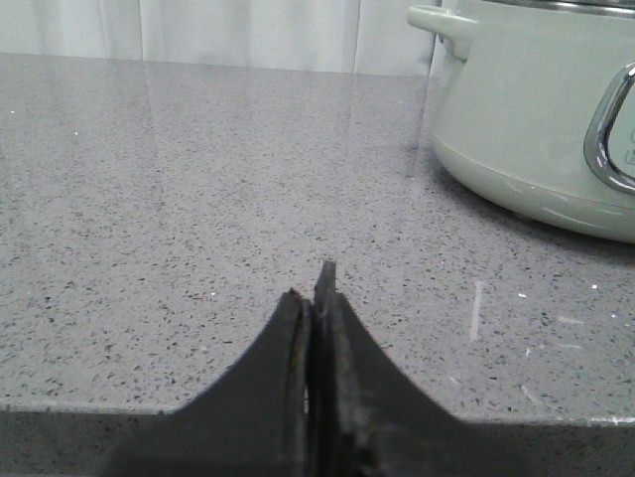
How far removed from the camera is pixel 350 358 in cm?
8.6

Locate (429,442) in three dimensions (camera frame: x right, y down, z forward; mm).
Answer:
(14, 28, 60)

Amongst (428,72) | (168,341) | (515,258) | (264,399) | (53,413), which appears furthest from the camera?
(428,72)

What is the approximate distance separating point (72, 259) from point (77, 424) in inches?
4.27

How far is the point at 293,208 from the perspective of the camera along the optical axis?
33.1 centimetres

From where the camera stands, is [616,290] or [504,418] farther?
[616,290]

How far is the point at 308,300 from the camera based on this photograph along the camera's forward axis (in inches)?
4.85

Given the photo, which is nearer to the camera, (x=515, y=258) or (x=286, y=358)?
(x=286, y=358)

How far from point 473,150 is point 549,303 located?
113 millimetres

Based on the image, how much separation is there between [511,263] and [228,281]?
160mm

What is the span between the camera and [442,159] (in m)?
0.360

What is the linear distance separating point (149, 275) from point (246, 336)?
0.071 metres

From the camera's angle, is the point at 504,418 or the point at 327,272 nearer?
the point at 327,272

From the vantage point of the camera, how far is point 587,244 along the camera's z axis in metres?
0.304

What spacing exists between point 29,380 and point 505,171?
0.270 metres

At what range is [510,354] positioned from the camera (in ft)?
0.703

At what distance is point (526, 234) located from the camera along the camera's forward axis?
1.030 feet

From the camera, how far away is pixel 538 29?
27.1cm

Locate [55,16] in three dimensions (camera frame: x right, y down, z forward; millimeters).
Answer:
(-381, -289, 709)

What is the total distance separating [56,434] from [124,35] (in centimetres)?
67.2

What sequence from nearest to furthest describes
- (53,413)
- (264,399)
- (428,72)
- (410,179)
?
(264,399) < (53,413) < (410,179) < (428,72)

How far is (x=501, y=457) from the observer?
2.27 inches

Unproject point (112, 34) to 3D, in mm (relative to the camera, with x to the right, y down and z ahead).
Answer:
(-302, -267, 721)
